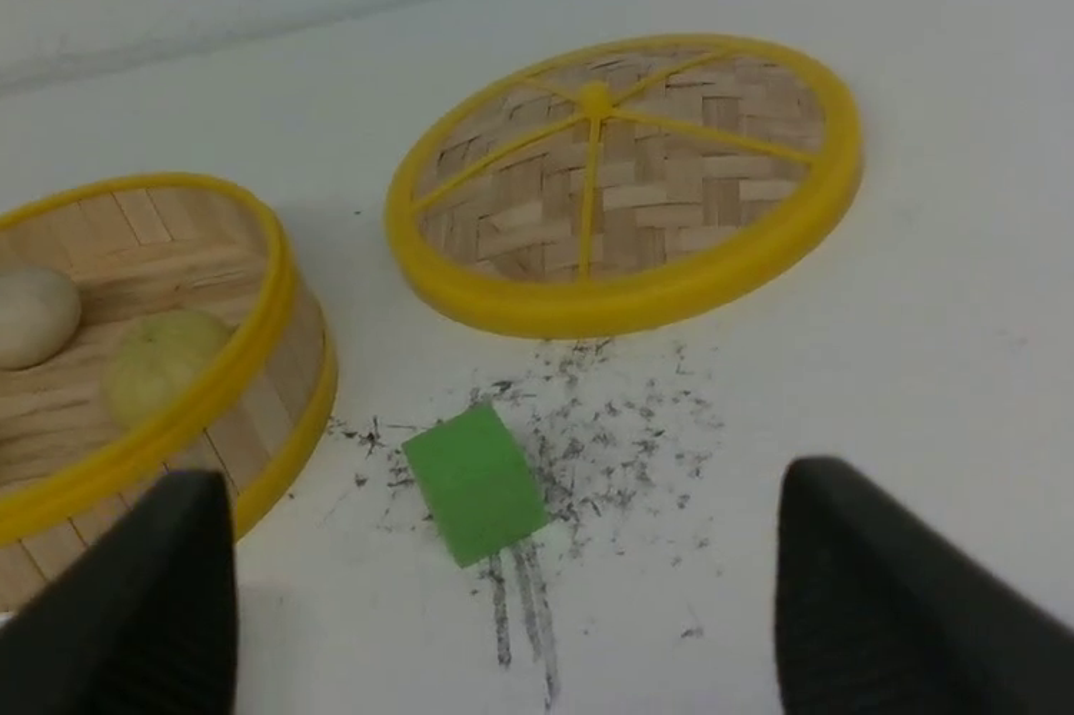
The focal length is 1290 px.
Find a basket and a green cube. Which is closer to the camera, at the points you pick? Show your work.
Basket: pixel (163, 240), depth ≈ 62.2 cm
Green cube: pixel (468, 462), depth ≈ 43.7 cm
Compare the depths: 43.7 < 62.2
Closer to the camera: green cube
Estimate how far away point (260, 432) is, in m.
0.491
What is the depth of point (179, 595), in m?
0.099
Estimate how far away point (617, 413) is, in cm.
48.4
